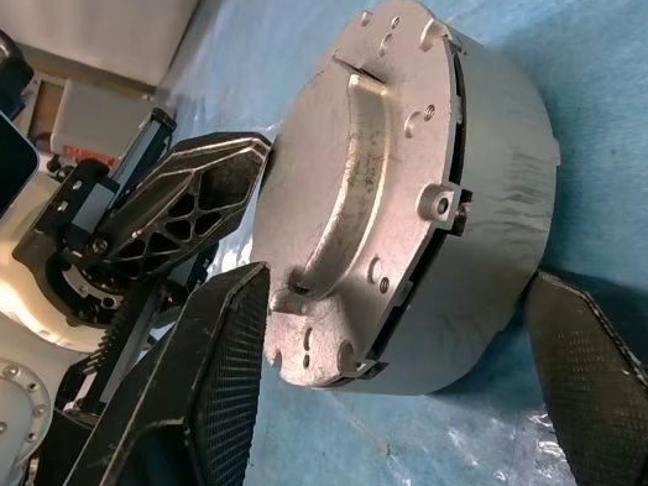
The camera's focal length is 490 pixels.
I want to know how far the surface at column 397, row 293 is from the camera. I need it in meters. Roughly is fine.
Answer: Approx. 0.09m.
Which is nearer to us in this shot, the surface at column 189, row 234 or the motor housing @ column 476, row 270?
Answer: The motor housing @ column 476, row 270.
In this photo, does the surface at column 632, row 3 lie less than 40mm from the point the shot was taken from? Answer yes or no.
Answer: No.
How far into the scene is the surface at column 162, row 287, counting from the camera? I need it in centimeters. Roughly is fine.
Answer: Approx. 17cm.
